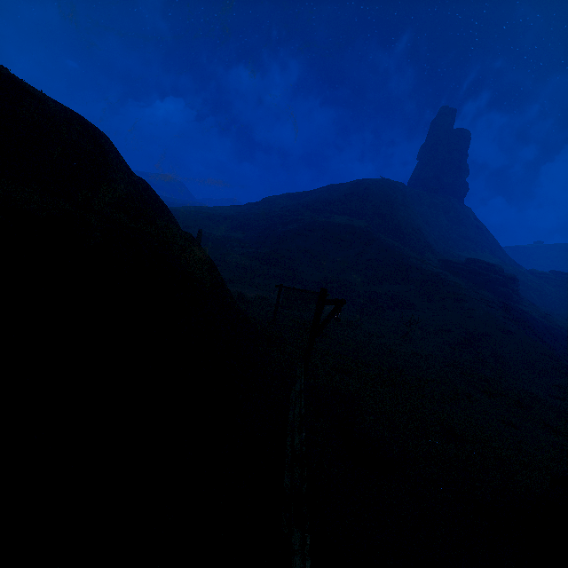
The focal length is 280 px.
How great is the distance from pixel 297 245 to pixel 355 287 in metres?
11.2

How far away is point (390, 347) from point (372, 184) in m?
48.0

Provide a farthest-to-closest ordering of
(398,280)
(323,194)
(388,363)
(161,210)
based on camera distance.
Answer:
1. (323,194)
2. (398,280)
3. (161,210)
4. (388,363)

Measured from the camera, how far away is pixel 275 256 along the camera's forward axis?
36.1 m

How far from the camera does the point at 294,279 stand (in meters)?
32.0

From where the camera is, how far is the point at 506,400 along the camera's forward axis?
1208cm

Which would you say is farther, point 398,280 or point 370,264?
point 370,264

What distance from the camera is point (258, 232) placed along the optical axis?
4416cm

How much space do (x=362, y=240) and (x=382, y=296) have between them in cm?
1199

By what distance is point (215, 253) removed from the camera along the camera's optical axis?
3694cm

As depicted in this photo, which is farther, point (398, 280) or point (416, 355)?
point (398, 280)

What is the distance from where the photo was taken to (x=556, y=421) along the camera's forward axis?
11219 mm

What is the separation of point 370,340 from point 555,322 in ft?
125

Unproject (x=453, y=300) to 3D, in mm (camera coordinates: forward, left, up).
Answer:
(29797, -17738, -1723)

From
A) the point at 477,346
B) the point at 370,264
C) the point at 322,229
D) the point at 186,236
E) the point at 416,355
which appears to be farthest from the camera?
the point at 322,229

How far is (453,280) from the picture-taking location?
34.3 meters

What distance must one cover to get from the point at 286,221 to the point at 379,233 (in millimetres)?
15165

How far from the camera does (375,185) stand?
5669cm

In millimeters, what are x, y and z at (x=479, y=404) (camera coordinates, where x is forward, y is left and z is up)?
(10930, -7531, -4628)

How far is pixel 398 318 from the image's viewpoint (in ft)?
87.8

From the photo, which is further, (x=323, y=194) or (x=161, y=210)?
(x=323, y=194)

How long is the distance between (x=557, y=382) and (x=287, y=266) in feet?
83.9

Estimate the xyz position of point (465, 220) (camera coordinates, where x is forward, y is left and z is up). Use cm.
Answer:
(7988, -5105, 1785)
